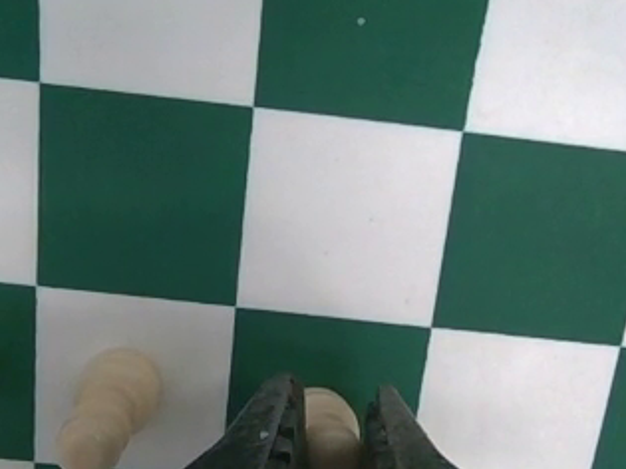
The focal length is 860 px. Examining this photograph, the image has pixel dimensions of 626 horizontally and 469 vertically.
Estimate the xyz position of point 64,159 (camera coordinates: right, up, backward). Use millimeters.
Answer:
(-44, 13, -154)

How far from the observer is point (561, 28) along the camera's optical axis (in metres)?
0.147

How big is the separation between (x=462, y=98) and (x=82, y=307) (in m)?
0.079

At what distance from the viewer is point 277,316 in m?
0.161

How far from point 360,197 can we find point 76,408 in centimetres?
6.3

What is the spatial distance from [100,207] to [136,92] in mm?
22

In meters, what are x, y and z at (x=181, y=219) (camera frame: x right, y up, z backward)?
(-0.023, 0.002, -0.157)

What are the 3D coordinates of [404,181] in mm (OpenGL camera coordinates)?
(16, 9, -154)

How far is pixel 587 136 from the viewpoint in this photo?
15.1 cm

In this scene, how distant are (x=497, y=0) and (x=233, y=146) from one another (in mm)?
51

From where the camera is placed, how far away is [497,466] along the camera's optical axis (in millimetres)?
168

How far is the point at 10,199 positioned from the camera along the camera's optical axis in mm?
156

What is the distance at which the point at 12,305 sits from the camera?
161 millimetres

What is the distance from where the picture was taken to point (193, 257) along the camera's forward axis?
158 millimetres

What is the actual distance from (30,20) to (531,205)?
92mm

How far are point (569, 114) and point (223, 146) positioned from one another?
0.061 m

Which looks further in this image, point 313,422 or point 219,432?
point 219,432

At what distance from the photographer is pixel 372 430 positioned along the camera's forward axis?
11.6cm

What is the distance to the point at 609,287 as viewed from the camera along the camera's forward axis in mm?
159
